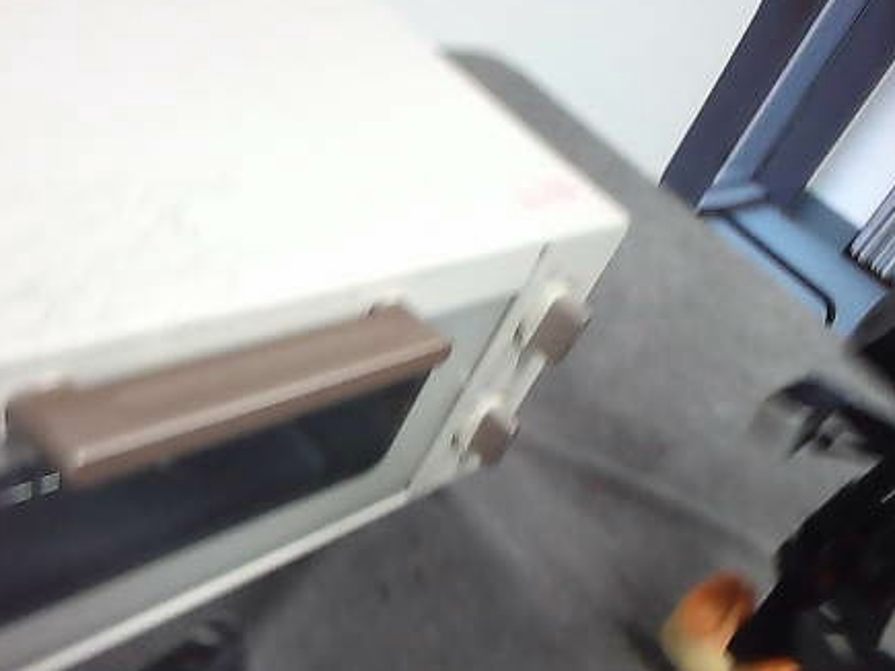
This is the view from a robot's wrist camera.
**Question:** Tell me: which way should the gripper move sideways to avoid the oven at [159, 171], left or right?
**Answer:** right

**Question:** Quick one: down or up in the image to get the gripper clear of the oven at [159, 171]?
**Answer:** down

